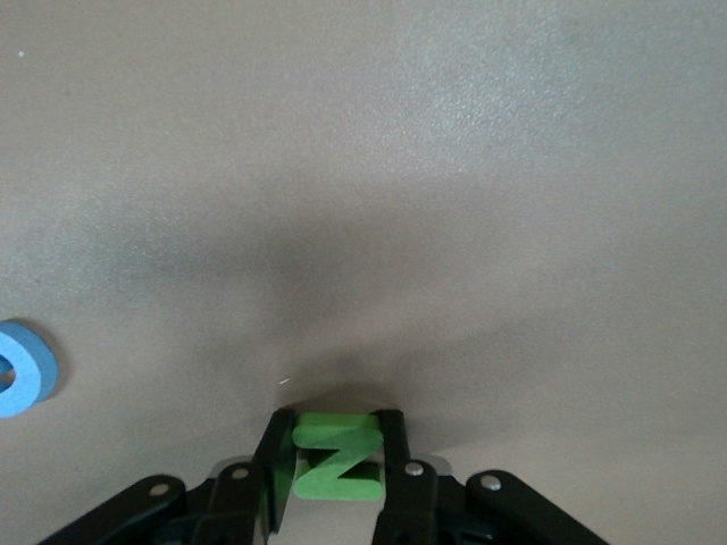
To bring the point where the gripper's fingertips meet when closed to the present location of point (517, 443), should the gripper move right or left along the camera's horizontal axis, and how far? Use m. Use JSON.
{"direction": "right", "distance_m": 0.065}

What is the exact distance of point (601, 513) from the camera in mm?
164

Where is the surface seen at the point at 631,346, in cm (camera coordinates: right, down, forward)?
(9.1, 2.5, 15.0)

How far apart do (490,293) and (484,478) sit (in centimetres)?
5.9

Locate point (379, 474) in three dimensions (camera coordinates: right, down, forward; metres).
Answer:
(0.005, 0.072, 0.157)

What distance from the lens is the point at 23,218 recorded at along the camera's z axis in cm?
14.2

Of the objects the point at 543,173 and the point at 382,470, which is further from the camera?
the point at 382,470

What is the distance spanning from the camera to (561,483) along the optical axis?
16.1 cm

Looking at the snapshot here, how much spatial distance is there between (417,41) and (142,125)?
0.288 feet

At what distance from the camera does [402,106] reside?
13.4 cm

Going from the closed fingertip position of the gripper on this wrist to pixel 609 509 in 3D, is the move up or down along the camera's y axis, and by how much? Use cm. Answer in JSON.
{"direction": "down", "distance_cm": 2.9}

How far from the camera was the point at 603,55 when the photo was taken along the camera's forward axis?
0.13 m

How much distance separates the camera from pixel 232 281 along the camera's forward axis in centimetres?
14.6

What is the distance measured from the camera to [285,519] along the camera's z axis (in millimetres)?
165

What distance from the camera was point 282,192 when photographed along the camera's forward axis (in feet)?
0.46

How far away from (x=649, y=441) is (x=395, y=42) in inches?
6.37

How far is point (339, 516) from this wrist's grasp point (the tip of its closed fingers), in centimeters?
3.1

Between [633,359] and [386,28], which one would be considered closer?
[386,28]

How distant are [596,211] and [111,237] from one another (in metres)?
0.16

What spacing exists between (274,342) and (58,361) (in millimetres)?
77

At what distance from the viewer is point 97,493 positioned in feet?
0.54

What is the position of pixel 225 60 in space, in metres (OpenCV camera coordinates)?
(-0.042, -0.064, 0.131)

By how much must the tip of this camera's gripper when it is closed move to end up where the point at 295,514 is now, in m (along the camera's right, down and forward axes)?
(-0.016, 0.031, 0.001)

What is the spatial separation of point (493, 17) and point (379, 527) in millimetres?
137
